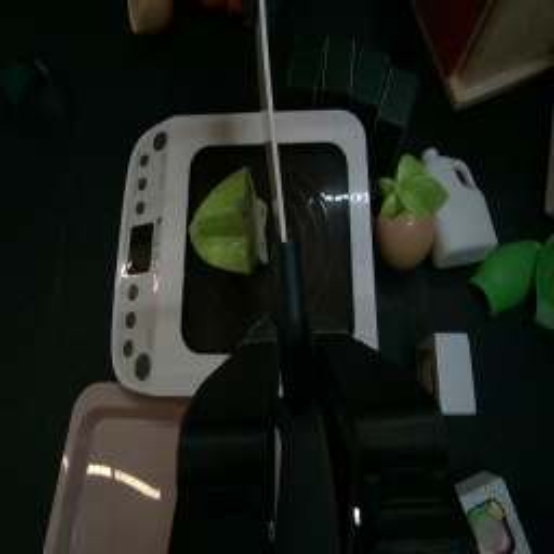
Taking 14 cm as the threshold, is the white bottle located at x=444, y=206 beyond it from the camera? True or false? true
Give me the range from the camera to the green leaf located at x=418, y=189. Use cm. 22.2 cm
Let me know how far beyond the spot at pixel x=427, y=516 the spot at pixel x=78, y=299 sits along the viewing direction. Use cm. 18.9 cm
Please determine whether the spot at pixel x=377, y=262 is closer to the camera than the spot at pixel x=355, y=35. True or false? true
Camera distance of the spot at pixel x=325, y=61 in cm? 24.3 cm
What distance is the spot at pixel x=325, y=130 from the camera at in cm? 23.8 cm
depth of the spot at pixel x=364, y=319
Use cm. 21.2 cm
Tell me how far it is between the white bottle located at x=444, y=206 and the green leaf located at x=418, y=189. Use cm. 2.4 cm
